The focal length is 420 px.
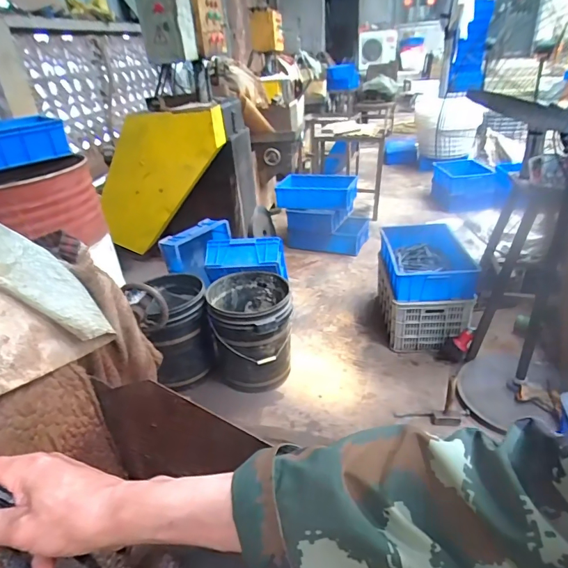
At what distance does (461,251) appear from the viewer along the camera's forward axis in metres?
2.143

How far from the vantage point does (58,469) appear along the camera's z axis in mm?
318

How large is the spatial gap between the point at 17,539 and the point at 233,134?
8.911 feet

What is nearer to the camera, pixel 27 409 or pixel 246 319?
pixel 27 409

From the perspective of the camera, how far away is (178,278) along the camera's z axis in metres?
2.032

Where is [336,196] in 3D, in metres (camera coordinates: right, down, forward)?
(0.358, -0.595, 2.876)

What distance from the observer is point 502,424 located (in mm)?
1563

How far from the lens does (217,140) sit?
2.476m

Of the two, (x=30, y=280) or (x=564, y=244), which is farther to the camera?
(x=564, y=244)

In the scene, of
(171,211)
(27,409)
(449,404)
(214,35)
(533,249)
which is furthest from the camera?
(171,211)

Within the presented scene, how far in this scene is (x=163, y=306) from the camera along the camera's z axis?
888 millimetres

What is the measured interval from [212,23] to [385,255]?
1605 mm

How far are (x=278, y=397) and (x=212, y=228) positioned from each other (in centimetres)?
95.1

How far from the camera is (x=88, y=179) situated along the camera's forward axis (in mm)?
1842

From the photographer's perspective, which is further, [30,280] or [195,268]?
[195,268]

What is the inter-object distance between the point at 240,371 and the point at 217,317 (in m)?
0.311

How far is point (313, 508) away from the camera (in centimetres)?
27.9

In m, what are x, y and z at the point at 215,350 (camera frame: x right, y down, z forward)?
(-0.330, 0.320, 2.036)

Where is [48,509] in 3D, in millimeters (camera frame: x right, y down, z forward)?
(-165, 158, 296)

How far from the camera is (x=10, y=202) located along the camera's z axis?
1.545 metres

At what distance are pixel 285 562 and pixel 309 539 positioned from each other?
0.074 ft

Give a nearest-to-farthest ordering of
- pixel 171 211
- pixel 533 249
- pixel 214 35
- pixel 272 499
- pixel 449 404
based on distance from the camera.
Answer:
pixel 272 499 < pixel 449 404 < pixel 533 249 < pixel 214 35 < pixel 171 211

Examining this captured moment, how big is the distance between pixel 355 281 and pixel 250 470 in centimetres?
251.3
